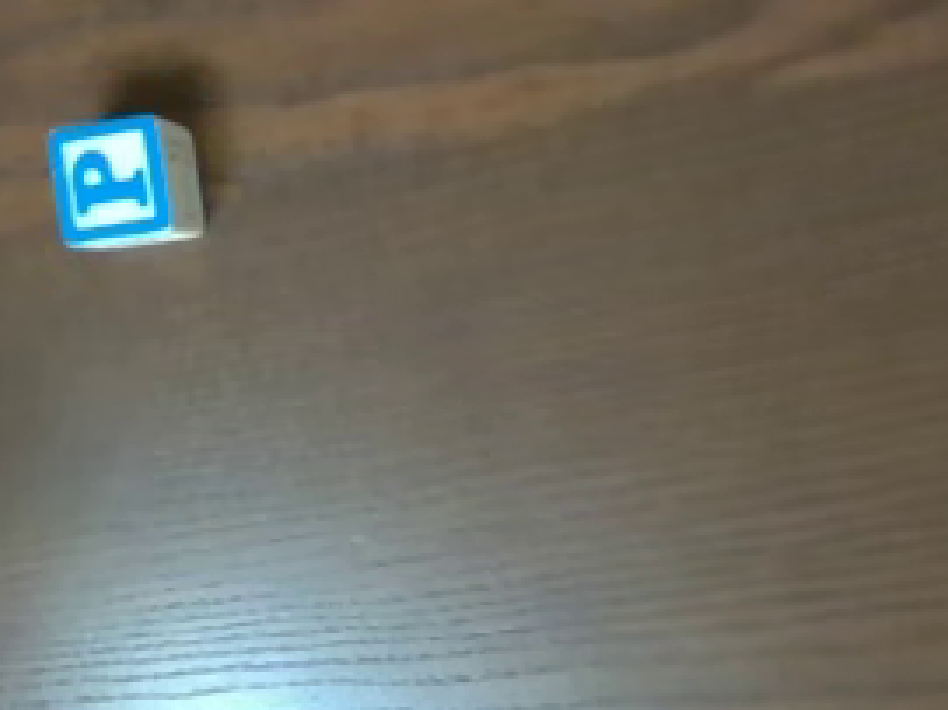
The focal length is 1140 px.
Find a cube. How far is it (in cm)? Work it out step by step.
Pixel: (124, 162)
Opposite edges: (58, 193), (197, 172)
Apparent size = √((197 − 58)² + (193 − 172)²) = 141 px
Real size ≈ 3.6 cm
Distance = focal length × real size / apparent size = 1140 × 3.6 / 141 = 29.1 cm
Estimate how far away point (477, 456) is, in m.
0.316
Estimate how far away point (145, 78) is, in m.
0.314
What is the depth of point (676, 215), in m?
0.297
